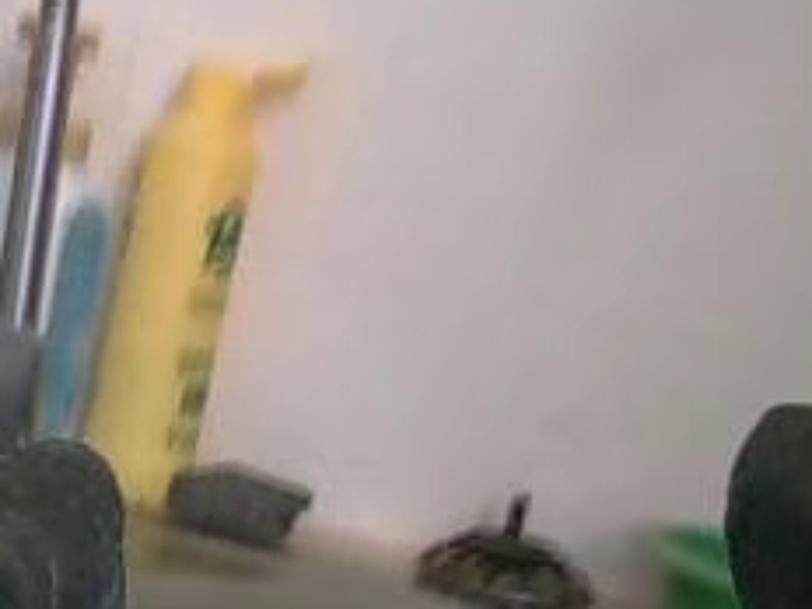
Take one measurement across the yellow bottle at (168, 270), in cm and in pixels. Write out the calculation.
Actual size ≈ 4.5 cm
Edge pixels: (124, 258), (225, 287)
Size in pixels = √((225 - 124)² + (287 - 258)²) = 105 px
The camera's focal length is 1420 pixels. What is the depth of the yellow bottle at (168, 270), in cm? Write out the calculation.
Distance from the camera = focal length · actual size / size in pixels = 1420 · 4.5 / 105 = 60.9 cm
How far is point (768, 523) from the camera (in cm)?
9.5
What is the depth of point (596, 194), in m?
0.628
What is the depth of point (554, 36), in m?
0.625
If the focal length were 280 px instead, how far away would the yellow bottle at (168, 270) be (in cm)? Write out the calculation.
Distance from the camera = focal length · actual size / size in pixels = 280 · 4.5 / 105 = 12.0 cm
